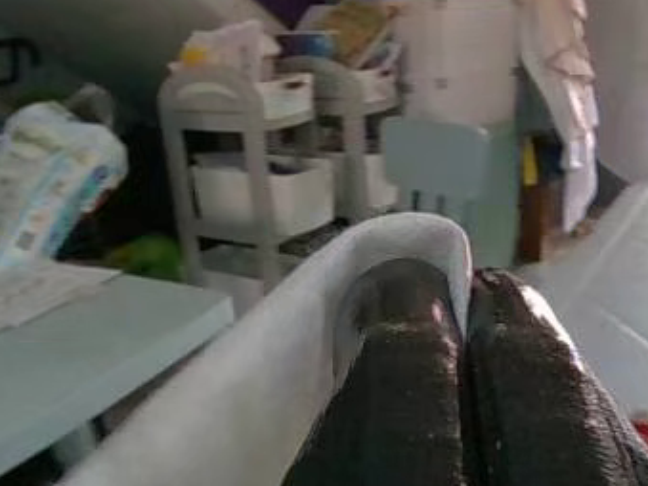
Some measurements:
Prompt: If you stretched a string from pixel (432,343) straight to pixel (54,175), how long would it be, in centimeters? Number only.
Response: 164.1

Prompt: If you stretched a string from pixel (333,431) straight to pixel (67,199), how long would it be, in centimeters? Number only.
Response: 163.6

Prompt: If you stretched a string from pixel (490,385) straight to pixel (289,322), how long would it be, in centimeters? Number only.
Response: 3.6

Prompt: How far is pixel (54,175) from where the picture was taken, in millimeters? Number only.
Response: 1615

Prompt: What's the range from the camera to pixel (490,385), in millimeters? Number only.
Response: 70

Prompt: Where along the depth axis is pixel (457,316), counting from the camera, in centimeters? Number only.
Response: 8.7

